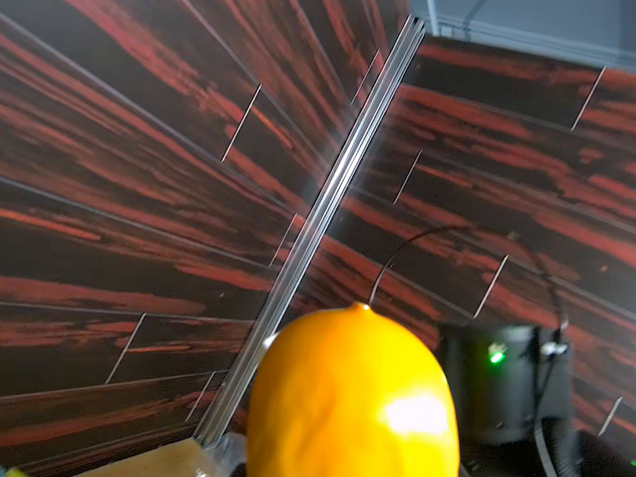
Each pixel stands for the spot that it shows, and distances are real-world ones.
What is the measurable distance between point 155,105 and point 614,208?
2.154 ft

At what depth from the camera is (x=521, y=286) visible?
0.569 m

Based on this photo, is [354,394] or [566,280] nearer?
[354,394]

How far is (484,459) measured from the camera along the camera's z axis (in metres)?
0.184

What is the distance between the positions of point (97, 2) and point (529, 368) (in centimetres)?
42.3

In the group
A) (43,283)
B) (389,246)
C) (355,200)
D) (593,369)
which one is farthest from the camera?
(355,200)

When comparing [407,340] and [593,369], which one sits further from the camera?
[593,369]

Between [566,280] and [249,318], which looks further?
[249,318]

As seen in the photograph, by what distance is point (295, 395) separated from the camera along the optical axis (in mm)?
77

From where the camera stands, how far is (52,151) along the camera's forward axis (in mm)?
354

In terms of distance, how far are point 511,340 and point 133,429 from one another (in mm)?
623

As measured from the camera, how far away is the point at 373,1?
643 millimetres

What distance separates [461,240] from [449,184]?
4.03 inches

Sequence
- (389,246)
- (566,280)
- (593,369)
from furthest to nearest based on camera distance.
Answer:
(389,246) > (566,280) > (593,369)

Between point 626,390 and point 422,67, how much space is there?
2.077ft

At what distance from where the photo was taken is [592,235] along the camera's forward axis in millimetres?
546

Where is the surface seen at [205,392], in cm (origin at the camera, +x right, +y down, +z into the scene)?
(-22.0, 28.8, 70.7)

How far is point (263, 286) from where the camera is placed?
722 millimetres

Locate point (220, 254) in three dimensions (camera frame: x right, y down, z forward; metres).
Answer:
(-0.152, 0.026, 0.587)

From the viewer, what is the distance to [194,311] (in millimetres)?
588

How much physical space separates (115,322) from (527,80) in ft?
2.479

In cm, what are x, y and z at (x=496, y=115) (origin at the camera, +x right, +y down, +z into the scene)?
(32.6, -20.7, 65.8)

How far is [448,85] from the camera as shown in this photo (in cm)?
71.5
